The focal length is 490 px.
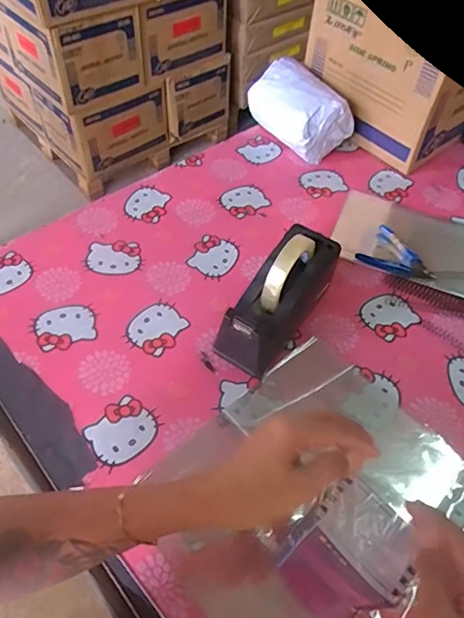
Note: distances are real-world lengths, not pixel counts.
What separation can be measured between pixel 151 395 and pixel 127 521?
0.266m

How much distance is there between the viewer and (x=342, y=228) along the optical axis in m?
0.841

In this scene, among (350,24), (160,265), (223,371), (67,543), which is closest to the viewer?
(67,543)

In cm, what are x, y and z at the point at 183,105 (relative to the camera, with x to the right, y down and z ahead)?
(-22.3, -93.9, 227.5)

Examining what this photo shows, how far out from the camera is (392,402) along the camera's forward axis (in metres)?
0.636

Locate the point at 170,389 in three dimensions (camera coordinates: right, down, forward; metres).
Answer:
(-0.078, 0.104, 0.631)

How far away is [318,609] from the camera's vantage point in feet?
1.713

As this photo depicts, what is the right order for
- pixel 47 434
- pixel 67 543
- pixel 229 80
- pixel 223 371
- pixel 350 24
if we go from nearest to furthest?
pixel 67 543 < pixel 47 434 < pixel 223 371 < pixel 350 24 < pixel 229 80

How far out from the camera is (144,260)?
77.1 cm

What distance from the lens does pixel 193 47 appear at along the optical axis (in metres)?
2.136

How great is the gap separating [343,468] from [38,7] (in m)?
1.846

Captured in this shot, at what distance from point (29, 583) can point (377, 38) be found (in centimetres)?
91.4

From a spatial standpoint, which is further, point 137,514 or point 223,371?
point 223,371

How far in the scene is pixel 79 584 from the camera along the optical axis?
1.195m

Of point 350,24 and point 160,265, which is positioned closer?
point 160,265

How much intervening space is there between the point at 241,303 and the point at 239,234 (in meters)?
0.214

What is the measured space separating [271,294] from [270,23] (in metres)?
2.193

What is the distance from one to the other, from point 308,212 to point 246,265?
17.4cm

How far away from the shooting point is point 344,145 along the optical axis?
38.42 inches

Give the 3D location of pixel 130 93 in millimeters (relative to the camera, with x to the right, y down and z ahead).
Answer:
(-417, -886, 2026)

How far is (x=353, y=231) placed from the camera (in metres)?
0.837

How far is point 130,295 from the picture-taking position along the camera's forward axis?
724 mm
